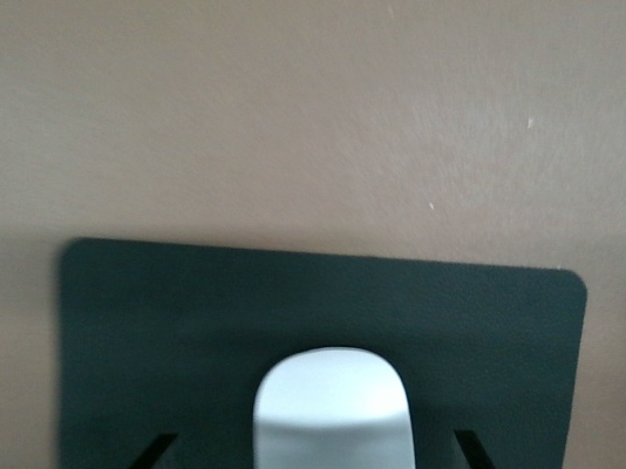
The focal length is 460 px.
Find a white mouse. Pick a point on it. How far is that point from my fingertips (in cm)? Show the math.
Where the fingertips would meet: at (319, 440), depth ≈ 16.4 cm
White mouse: at (335, 453), depth ≈ 16.9 cm
Forward = object depth - fingertip depth = 16.9 - 16.4 = 0.5 cm
Right of the fingertips ≈ 0.6 cm
Down from the fingertips ≈ 0.7 cm
Straight-line distance = √(forward² + right² + down²) = √(0.5² + 0.6² + 0.7²) = 1.0 cm
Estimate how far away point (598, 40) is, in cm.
17.1
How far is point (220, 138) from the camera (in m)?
0.17
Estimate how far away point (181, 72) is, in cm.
16.3
